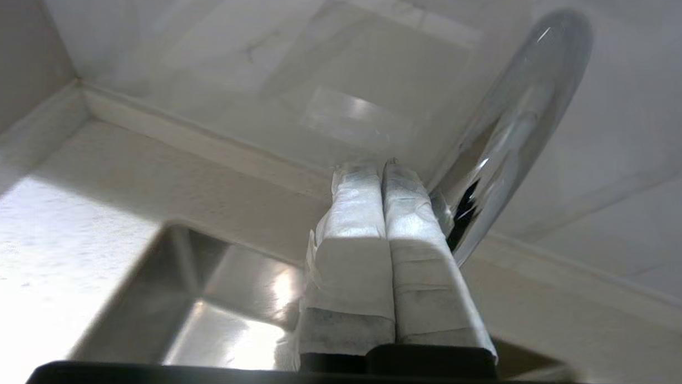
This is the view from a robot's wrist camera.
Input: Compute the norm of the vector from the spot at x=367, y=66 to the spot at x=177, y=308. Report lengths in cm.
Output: 41.8 centimetres.
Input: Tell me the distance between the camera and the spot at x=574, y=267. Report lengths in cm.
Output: 46.7 centimetres.
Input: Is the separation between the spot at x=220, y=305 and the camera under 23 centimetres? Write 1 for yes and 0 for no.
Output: 0
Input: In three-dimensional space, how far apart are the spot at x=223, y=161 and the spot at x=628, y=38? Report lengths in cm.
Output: 45.7 centimetres.
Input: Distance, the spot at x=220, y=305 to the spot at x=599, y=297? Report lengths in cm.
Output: 55.6 centimetres.
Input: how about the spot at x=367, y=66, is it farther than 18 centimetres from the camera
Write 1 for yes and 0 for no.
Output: 1
